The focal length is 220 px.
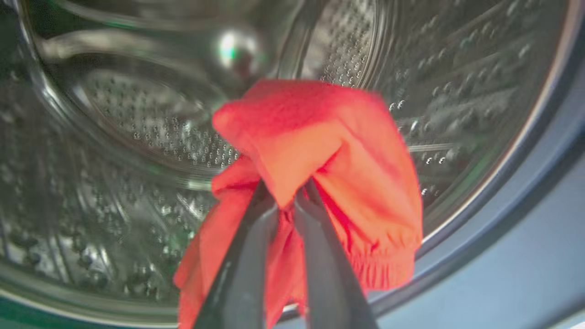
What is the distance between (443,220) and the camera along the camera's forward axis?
0.22 m

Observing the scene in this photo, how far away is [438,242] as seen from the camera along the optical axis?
0.680ft

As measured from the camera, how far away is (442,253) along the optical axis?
0.20 metres
